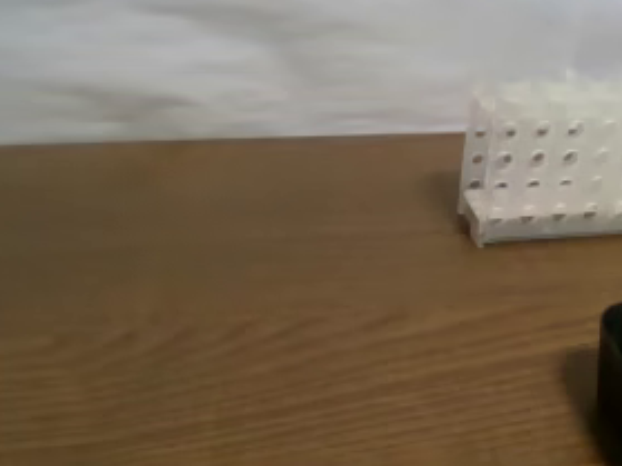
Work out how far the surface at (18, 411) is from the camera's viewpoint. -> 34.6 centimeters
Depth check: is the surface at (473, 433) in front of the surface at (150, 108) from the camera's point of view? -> Yes
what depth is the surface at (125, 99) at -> 60.8 centimeters
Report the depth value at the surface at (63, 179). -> 56.2 centimeters
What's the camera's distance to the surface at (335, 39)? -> 59.3 centimeters
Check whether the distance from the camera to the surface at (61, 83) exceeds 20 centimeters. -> Yes
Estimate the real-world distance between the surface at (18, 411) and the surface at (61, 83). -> 32.9 centimeters
